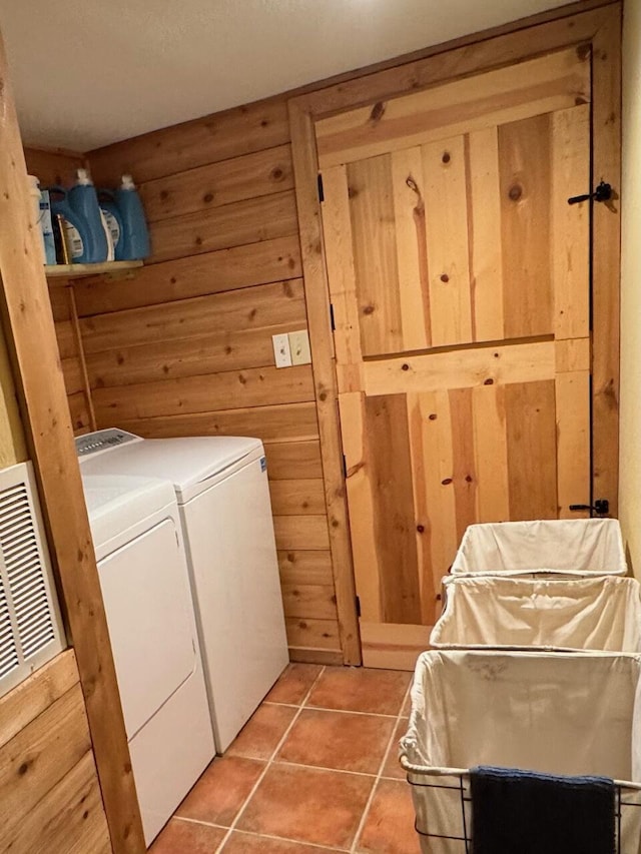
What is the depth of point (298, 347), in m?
2.25
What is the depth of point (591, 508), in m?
1.98
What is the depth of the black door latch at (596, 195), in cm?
178.9
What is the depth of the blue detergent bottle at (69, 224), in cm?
215.4
